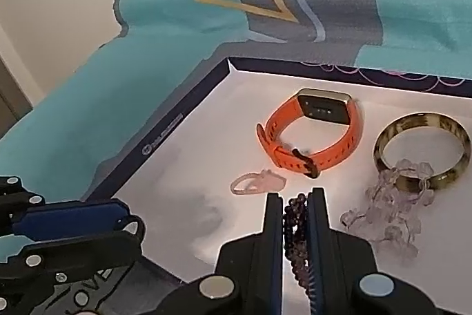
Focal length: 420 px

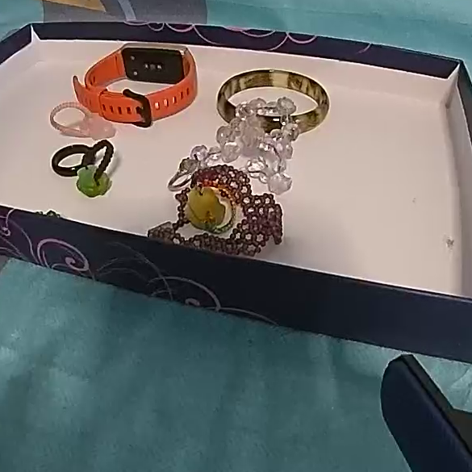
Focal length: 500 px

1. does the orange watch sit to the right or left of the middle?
left
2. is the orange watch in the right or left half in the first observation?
right
